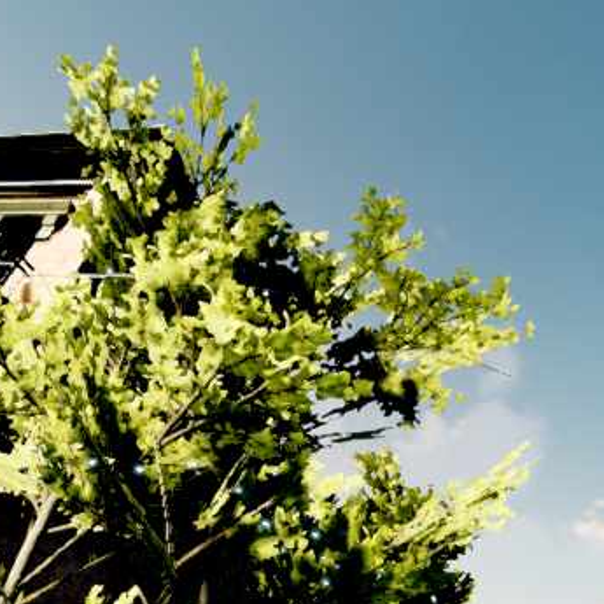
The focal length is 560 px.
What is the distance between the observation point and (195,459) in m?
5.39

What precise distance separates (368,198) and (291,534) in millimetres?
2915

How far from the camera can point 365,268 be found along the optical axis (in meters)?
5.43

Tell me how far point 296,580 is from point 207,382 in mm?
1772

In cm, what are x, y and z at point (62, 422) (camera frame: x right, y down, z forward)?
(-210, 106, 484)

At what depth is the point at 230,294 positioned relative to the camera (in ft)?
11.5

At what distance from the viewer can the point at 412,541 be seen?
3.70 metres

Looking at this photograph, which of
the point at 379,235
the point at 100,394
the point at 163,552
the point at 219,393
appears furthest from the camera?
the point at 379,235

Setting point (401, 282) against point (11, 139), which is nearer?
point (401, 282)

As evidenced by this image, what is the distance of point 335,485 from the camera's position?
4.61 m

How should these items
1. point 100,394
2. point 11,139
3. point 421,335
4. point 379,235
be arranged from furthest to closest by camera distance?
point 11,139 > point 421,335 > point 379,235 > point 100,394

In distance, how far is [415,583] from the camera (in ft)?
14.3

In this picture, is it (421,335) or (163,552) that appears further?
(421,335)

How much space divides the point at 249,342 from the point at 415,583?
7.84ft

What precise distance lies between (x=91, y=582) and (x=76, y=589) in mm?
428

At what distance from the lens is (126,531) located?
635 centimetres

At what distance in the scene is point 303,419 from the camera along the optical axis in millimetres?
7701

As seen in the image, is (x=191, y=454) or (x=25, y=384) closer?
(x=25, y=384)

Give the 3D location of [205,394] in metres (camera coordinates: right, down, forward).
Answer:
(-0.67, 0.65, 3.88)

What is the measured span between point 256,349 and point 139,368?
3434 millimetres

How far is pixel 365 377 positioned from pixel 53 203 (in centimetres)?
734

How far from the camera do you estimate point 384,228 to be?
17.1 ft

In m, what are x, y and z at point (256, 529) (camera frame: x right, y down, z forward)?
(-0.37, 1.85, 4.51)
